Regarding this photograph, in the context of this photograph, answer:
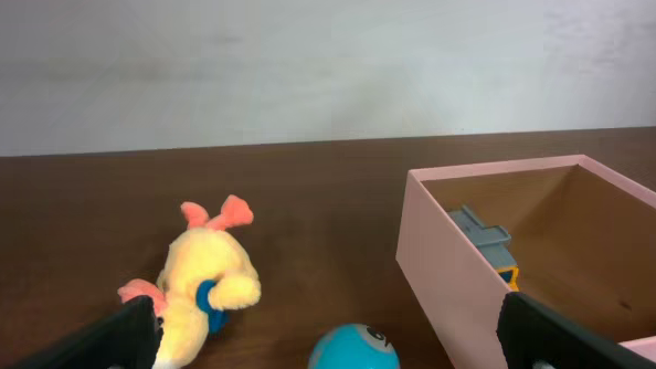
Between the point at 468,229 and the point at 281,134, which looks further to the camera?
the point at 281,134

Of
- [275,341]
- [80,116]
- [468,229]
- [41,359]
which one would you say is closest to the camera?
[41,359]

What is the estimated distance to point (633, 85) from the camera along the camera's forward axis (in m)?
0.686

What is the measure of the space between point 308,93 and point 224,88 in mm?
135

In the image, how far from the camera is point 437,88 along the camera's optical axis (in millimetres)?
627

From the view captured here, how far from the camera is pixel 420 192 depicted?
0.305m

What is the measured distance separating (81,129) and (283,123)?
1.047ft

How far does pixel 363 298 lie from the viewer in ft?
1.055

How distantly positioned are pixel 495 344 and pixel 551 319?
0.165 metres

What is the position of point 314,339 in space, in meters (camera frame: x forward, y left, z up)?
(0.284, 0.011, -0.123)

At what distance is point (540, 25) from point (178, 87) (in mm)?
611

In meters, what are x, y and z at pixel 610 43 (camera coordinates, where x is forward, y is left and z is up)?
(0.639, -0.513, 0.256)

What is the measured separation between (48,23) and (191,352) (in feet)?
1.684

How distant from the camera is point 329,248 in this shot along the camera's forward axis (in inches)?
15.11

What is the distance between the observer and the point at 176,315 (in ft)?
0.823

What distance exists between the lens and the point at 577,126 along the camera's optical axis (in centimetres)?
70.8

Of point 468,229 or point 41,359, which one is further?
point 468,229

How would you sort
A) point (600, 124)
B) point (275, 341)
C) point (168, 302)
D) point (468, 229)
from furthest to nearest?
1. point (600, 124)
2. point (468, 229)
3. point (275, 341)
4. point (168, 302)

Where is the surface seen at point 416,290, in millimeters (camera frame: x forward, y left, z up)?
(321, -80, -95)

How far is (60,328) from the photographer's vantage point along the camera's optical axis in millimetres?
292

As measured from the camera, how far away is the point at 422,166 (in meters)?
0.553

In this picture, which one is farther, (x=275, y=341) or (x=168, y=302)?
(x=275, y=341)

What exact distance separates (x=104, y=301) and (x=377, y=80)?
489 millimetres
